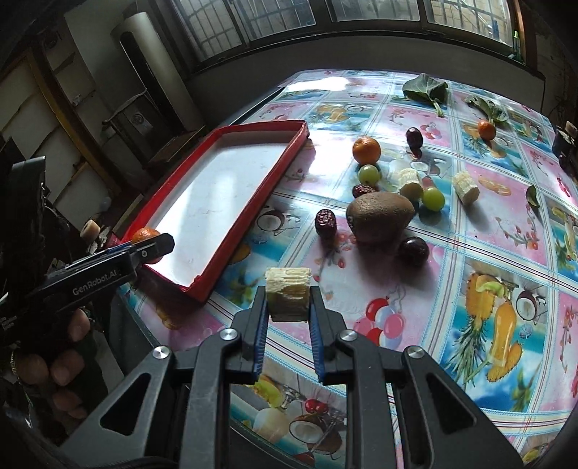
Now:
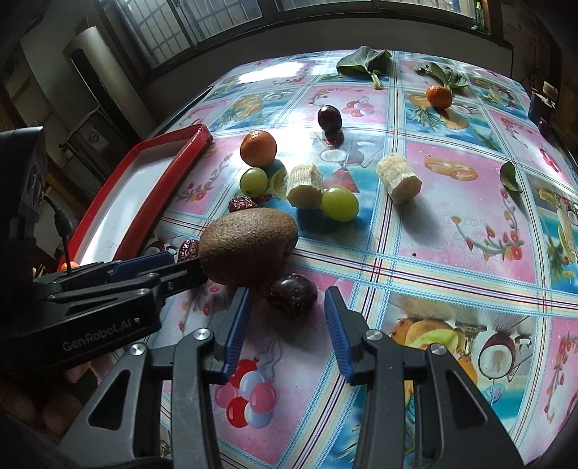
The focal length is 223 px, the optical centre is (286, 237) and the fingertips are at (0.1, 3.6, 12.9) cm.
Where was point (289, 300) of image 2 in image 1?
[418, 250]
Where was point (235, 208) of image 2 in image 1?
[362, 191]
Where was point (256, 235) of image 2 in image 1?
[398, 207]
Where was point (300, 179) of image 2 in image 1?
[411, 178]
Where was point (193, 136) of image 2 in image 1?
[300, 130]
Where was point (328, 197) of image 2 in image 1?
[427, 193]
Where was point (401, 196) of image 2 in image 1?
[467, 199]
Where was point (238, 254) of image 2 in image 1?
[388, 218]
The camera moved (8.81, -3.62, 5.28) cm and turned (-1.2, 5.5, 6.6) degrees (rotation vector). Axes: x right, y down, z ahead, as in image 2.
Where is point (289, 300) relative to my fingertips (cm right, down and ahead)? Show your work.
Same point in image 1: (418, 250)
Lens distortion: too large to triangulate
Depth ≈ 11.4 cm
Right of the camera = (x − centre x) × depth ÷ focal length = (289 − 286) × 11.4 ÷ 223 = 0.2 cm
Down from the camera = (y − centre y) × depth ÷ focal length = (300 − 237) × 11.4 ÷ 223 = 3.2 cm
From the fingertips = (right, down, depth) − fingertips = (0.2, 3.2, 11.4) − (0.1, 3.6, 12.9) = (0.1, -0.4, -1.5) cm
Between the fingers? yes
